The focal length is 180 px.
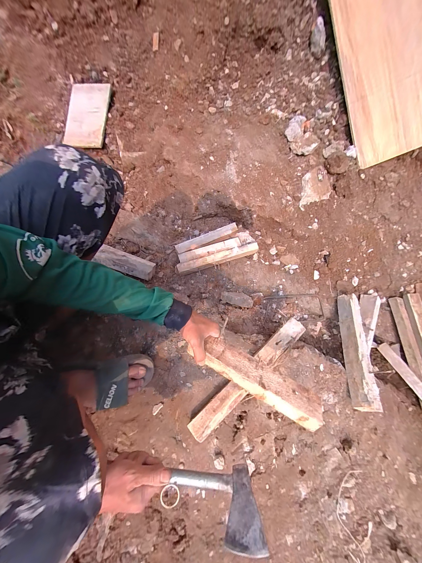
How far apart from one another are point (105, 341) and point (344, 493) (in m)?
0.758

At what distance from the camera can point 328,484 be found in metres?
0.486

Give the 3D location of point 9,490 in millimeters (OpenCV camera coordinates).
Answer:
(-133, 138, 122)

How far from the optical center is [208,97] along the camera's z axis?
0.807 m

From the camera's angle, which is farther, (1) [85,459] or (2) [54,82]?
(2) [54,82]

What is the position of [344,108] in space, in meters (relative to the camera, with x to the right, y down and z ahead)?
(0.563, -0.732, 0.778)

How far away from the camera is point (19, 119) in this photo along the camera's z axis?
862mm

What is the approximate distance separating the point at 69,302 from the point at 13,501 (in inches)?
9.26

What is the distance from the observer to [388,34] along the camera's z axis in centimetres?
66.8

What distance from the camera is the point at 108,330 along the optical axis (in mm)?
547

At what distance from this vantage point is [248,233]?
0.828 meters

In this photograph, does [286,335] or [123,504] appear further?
[286,335]

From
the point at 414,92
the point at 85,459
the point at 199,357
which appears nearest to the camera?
the point at 85,459

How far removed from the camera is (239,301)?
0.701 meters

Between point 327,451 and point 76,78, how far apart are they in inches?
71.10

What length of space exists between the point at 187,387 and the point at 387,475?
60.9 centimetres

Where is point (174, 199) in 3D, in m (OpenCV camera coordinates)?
(-0.167, -0.377, 0.842)

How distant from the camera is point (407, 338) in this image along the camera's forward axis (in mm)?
682

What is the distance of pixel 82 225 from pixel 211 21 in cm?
117.6

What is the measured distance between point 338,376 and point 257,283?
1.335 feet

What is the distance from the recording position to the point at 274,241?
31.57 inches

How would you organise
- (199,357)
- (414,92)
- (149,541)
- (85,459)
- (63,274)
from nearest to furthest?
(85,459) < (63,274) < (199,357) < (149,541) < (414,92)
